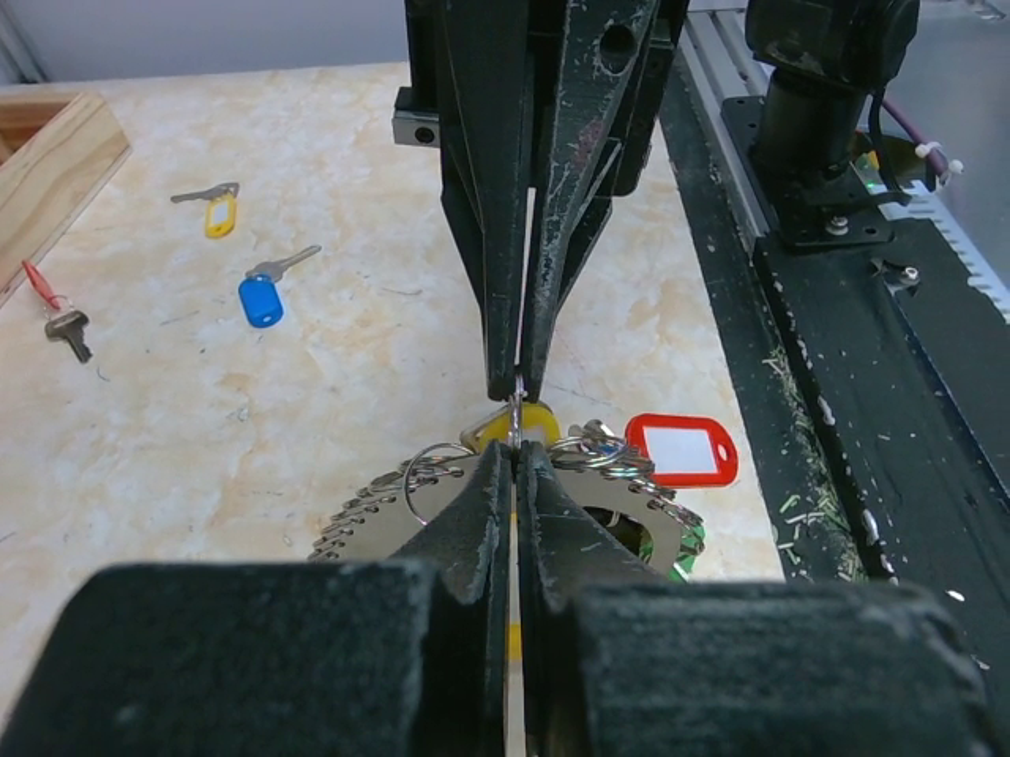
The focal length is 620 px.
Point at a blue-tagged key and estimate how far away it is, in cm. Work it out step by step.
Location: (258, 292)
Edge pixels: (243, 307), (278, 295)
Apparent span = √((278 − 243)² + (307 − 295)²) = 37 px
Actual span ≈ 2.3 cm
Distance from the camera = focal length × actual span / apparent span = 620 × 2.3 / 37 = 38.5 cm
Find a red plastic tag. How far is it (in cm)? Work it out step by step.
Location: (692, 450)
Edge pixels: (681, 417), (681, 486)
Apparent span = 486 − 417 = 69 px
Actual span ≈ 2.0 cm
Distance from the camera = focal length × actual span / apparent span = 620 × 2.0 / 69 = 18.0 cm
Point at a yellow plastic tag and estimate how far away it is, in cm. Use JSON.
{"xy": [223, 208], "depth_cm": 46.3}
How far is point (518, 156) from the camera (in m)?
0.137
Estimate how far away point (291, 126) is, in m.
0.546
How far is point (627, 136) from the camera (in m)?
0.173
